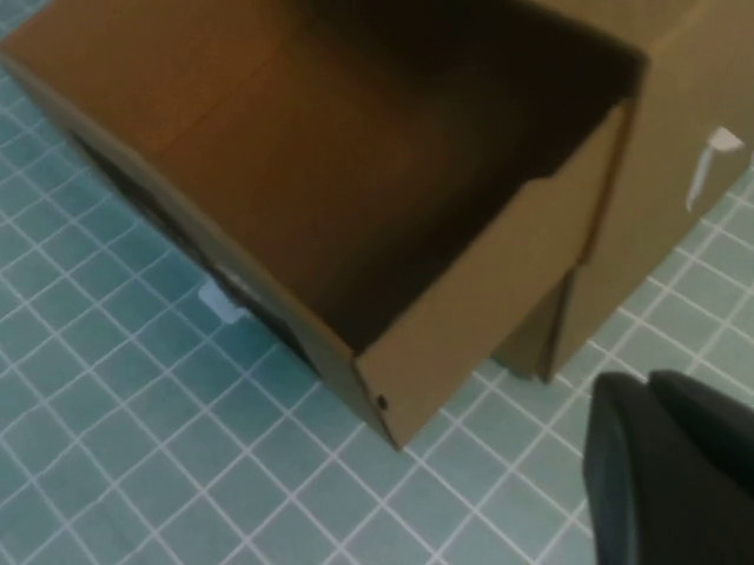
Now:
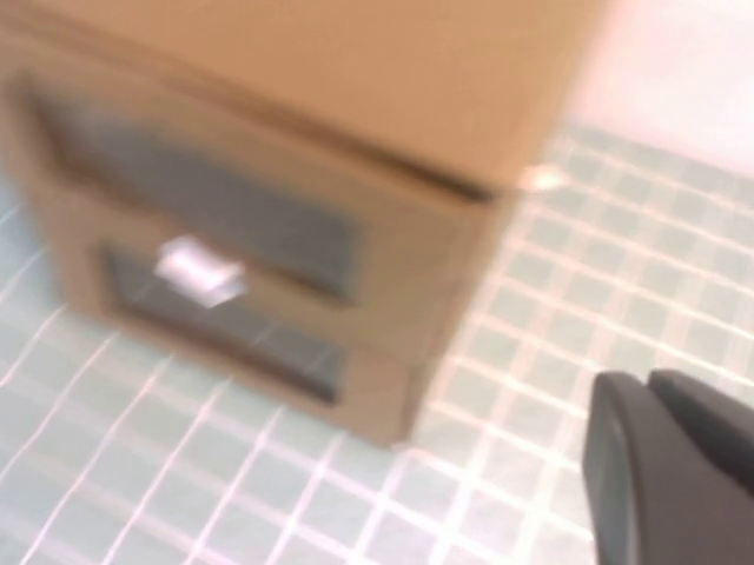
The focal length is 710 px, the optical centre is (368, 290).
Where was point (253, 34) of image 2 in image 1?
out of view
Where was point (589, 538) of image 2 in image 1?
on the gripper
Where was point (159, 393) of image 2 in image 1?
hidden
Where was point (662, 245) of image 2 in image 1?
out of view
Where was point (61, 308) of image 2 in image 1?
hidden
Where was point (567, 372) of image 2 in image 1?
out of view
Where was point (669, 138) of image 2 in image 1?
out of view
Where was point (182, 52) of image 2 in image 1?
out of view
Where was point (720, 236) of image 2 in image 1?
out of view
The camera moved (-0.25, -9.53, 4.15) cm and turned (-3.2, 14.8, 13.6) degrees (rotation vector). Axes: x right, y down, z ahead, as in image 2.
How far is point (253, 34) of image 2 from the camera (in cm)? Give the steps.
In image 1: out of view, so can't triangulate
Depth by eye ≈ 31.6 cm
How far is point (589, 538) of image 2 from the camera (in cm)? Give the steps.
In image 1: it moves with the camera, so can't triangulate
Depth by eye ≈ 4.9 cm
